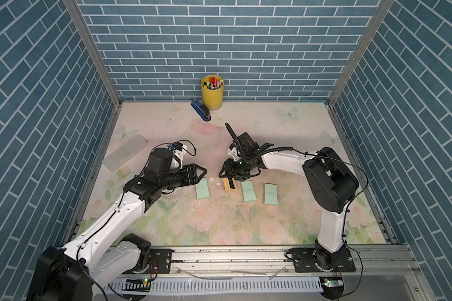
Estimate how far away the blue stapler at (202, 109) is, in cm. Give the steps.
Opposite edges: (193, 98), (210, 120)
Actual size ~ 15.3 cm
Size in the image = sqrt((210 - 193)**2 + (120 - 98)**2) = 28 px
Focal length ~ 220 px
Distance from the camera = focal length * actual size / size in the image = 220 * 15.3 / 28 = 120.2 cm
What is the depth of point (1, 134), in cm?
58.8
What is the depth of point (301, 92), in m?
1.241
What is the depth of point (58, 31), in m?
0.812
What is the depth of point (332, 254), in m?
0.639
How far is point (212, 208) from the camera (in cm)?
87.1
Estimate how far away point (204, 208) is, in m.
0.871
